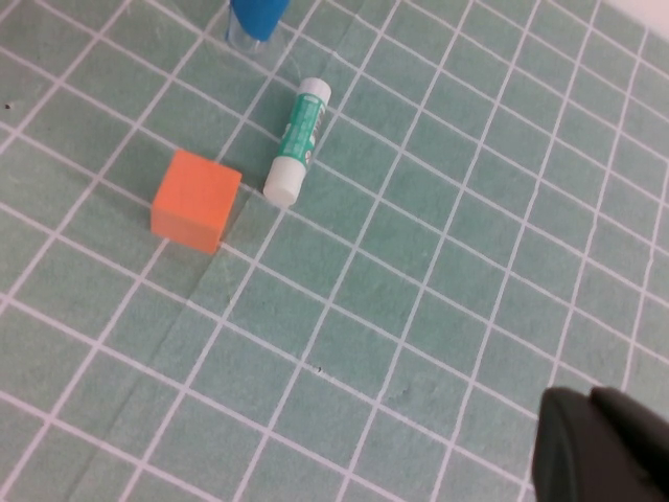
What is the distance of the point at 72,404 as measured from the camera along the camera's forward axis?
0.31 m

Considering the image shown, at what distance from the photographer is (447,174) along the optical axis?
1.404ft

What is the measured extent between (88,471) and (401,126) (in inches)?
11.14

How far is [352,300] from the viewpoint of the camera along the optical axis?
372 millimetres

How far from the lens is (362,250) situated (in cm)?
38.6

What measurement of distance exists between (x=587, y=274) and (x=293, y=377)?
223mm

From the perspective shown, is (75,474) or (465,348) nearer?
(75,474)

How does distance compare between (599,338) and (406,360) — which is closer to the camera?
(406,360)

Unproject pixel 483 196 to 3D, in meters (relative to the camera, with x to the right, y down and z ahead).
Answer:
(0.106, -0.043, 0.431)

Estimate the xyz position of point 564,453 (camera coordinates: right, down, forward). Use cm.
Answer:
(3.5, 2.9, 9.4)

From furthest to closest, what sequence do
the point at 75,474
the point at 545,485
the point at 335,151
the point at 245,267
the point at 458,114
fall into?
the point at 458,114 → the point at 335,151 → the point at 245,267 → the point at 75,474 → the point at 545,485

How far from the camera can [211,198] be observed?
0.33 metres

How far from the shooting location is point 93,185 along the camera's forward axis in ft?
1.14

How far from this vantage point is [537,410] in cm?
38.6

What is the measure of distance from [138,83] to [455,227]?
0.710ft

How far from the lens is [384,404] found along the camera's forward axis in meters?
0.36

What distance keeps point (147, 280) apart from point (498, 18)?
1.126 feet

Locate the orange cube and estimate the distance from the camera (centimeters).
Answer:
(195, 200), 32.3 centimeters
